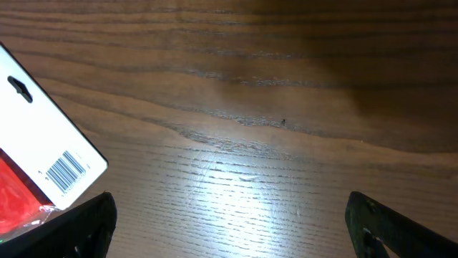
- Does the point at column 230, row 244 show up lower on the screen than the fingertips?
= yes
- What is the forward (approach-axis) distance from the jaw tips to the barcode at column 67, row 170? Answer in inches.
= 3.5
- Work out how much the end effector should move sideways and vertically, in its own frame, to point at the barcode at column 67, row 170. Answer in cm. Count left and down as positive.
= [13.5, 4.3]
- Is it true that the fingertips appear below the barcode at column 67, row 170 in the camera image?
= yes
